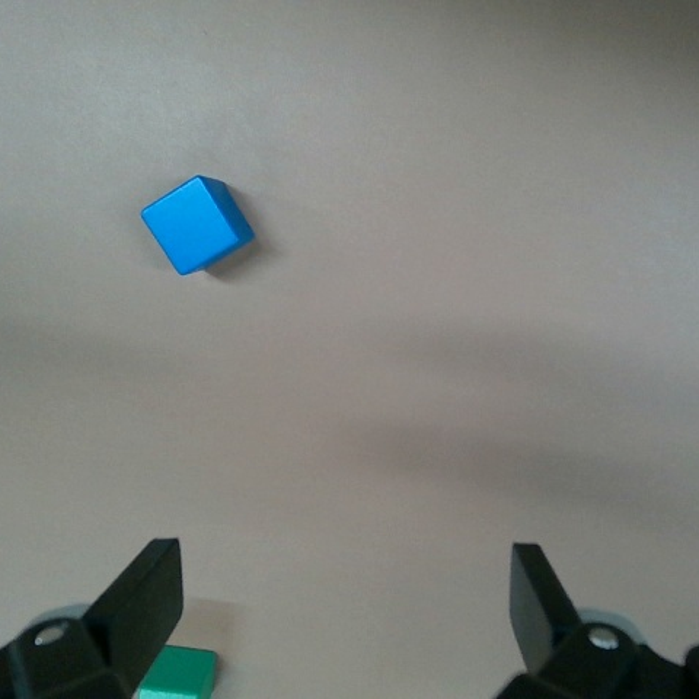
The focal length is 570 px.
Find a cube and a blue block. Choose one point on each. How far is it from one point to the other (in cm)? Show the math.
Cube: at (179, 673), depth ≈ 47.8 cm
Blue block: at (197, 222), depth ≈ 37.4 cm
Difference across the image ≈ 36.6 cm
Depth difference = 47.8 - 37.4 = 10.4 cm
Straight-line distance = sqrt(difference across the image^2 + depth difference^2) = sqrt(36.6^2 + 10.4^2) = 38.0 cm
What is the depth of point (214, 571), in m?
0.489
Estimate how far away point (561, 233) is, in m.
0.430
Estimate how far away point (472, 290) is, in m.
0.438
